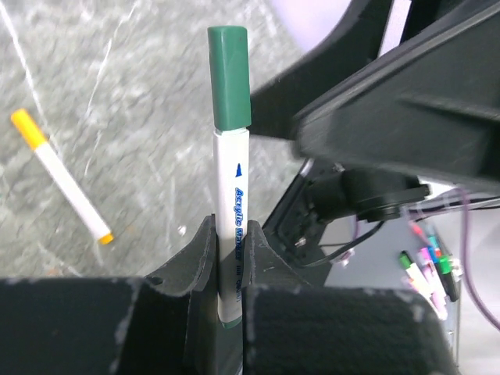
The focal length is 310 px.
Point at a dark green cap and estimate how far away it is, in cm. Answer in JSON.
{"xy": [228, 43], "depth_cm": 9.1}
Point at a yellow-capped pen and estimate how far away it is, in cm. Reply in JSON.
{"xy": [25, 124], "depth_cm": 23.5}
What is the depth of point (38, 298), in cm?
3.4
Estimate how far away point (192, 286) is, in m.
0.07
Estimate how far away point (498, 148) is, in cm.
10.3
